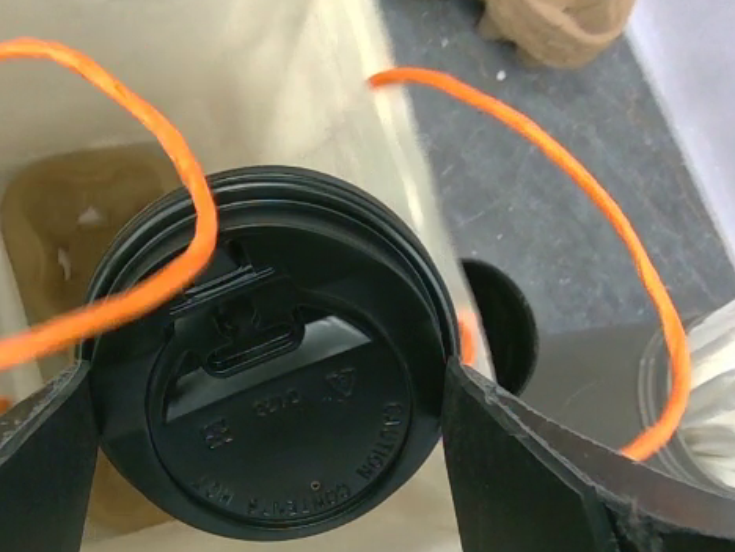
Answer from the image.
Of the spot at (371, 203) and the brown pulp carrier at pixel (49, 220), which lies nearer to the camera? -> The spot at (371, 203).
Depth to the round black lid at pixel (275, 395), please. (Unit: millimeters) -> About 142 mm.
I wonder if the spot at (93, 392) is further away from the camera than the spot at (720, 464). (yes/no) -> no
the spot at (426, 324) vs the spot at (704, 74), which is further away -> The farther one is the spot at (704, 74).
